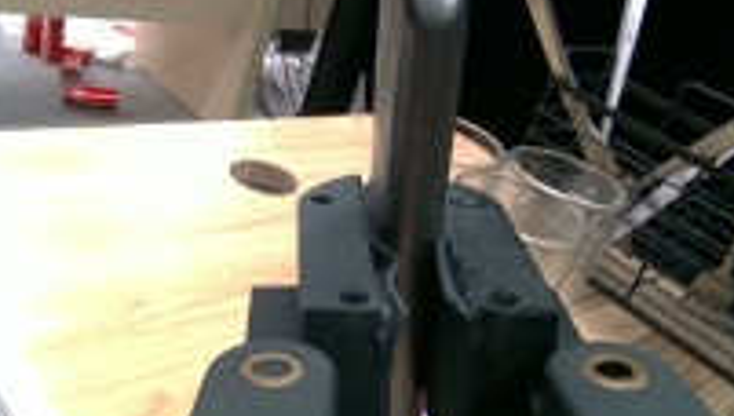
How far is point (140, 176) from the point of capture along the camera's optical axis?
0.493m

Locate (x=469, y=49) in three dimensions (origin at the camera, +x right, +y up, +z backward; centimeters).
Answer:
(20.0, 31.4, -157.9)

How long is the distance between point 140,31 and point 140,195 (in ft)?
6.844

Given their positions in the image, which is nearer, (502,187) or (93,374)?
(93,374)

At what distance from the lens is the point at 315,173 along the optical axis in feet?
1.891

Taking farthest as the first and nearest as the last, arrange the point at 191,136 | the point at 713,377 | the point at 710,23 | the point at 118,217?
the point at 710,23 → the point at 191,136 → the point at 713,377 → the point at 118,217

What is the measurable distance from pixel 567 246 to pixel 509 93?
4.072 feet

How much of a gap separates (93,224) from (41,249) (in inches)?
1.55

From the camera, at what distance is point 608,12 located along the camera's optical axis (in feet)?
4.479

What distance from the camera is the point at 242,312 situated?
1.326 ft

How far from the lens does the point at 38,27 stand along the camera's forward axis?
230.8cm

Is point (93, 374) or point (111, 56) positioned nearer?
point (93, 374)

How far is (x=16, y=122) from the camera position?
74.28 inches

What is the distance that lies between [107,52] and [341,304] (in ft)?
8.235

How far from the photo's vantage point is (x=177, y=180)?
504 mm

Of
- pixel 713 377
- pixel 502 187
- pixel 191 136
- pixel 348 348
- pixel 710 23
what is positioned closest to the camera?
pixel 348 348

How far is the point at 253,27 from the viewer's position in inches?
81.09

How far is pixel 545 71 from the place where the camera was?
57.99 inches

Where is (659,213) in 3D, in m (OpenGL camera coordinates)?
(0.178, -0.003, -0.494)

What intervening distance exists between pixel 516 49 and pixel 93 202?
118.1cm

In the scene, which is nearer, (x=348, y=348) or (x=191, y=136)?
(x=348, y=348)

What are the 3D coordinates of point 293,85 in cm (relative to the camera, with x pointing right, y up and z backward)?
(-22.7, 37.6, -242.7)

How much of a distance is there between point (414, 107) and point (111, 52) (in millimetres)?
2504
